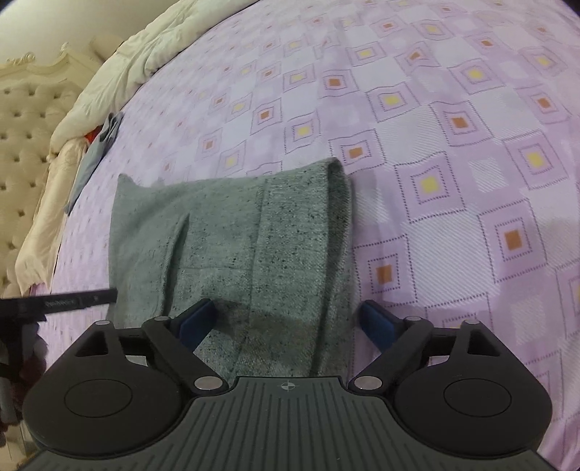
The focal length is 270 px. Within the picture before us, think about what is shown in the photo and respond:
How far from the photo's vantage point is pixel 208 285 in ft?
0.51

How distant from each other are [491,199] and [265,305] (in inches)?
5.38

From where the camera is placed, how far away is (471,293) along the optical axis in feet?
0.37

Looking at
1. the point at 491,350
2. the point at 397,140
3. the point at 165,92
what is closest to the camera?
the point at 491,350

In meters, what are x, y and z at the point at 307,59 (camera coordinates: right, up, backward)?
(0.018, 0.190, -0.226)

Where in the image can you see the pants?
(254, 232)

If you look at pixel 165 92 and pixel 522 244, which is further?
pixel 165 92

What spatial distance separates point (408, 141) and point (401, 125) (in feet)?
0.05

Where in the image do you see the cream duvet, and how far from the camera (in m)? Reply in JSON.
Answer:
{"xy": [119, 71], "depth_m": 0.663}

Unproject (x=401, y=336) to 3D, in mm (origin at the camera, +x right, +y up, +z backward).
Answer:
(37, -29, -80)

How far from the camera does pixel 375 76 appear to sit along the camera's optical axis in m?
0.18

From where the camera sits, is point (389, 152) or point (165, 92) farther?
point (165, 92)

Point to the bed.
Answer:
(470, 108)

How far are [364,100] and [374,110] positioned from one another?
0.049 feet

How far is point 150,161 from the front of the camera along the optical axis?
320 mm

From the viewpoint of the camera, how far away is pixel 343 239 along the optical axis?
0.14 meters

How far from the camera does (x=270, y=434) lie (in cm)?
4.3

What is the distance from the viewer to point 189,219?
0.19 metres

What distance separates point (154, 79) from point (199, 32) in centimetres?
16.7

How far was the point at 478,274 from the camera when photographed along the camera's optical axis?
113 millimetres
